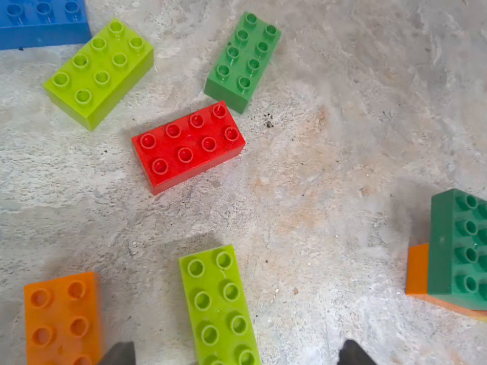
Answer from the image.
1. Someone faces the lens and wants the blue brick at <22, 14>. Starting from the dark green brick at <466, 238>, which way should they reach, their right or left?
Right
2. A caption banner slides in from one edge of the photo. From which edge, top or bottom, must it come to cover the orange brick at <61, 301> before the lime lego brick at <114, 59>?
Bottom
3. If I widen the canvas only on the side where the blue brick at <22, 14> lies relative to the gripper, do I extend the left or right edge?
Left
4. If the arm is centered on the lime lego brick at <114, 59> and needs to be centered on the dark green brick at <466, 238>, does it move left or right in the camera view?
Right
